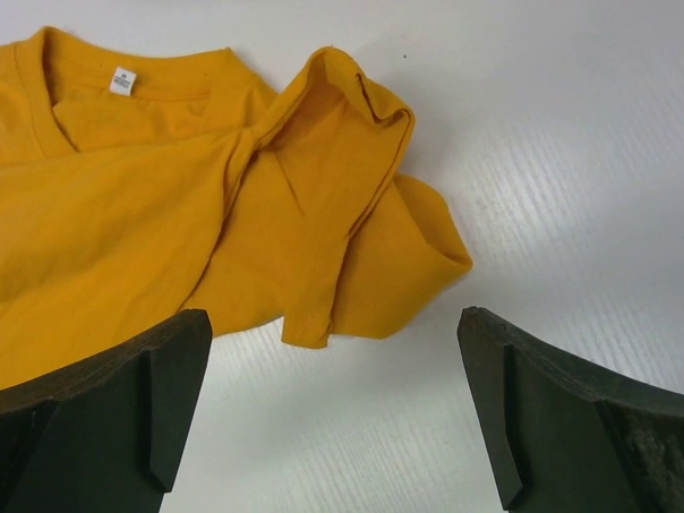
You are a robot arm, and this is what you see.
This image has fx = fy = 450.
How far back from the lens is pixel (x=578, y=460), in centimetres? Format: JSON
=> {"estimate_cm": 7.3}
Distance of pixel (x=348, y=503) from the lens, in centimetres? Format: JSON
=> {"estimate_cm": 23.4}
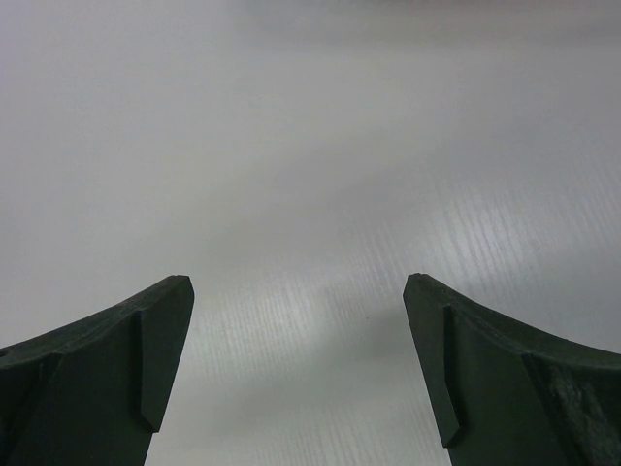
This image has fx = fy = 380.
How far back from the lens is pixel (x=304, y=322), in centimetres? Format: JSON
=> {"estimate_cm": 24.9}
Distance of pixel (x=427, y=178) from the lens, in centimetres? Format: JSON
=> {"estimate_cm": 24.4}
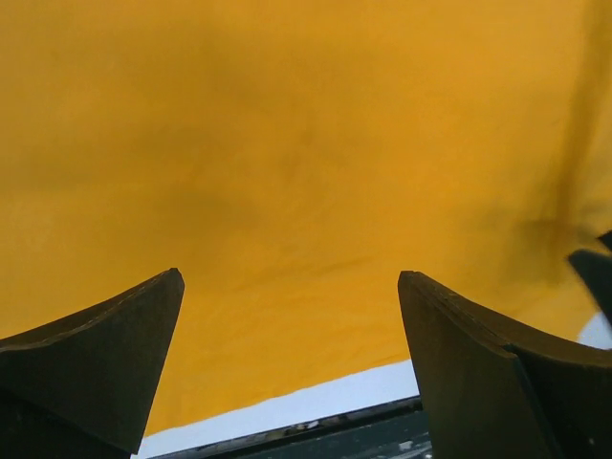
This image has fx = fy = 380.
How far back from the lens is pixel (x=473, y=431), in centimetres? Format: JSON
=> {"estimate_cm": 8.6}
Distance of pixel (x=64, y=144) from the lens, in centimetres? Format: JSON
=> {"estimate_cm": 17.5}
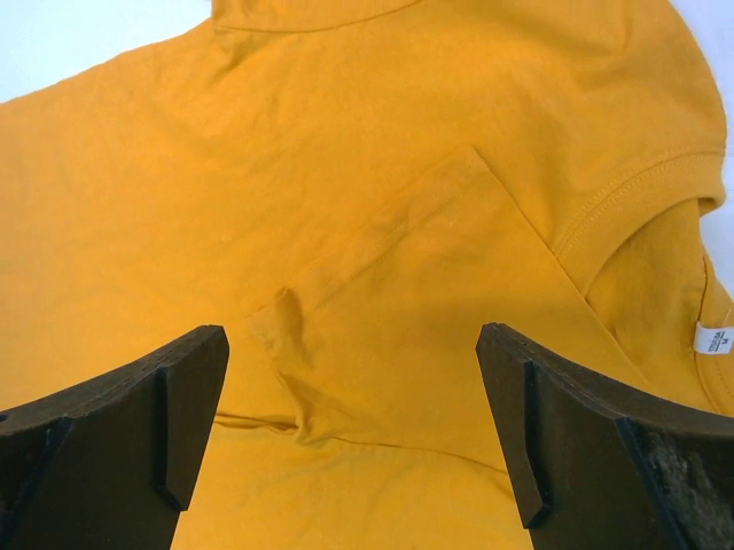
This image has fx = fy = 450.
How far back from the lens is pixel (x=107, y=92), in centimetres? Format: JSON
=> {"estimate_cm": 28.5}
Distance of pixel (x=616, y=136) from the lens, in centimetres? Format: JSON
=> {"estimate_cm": 21.1}
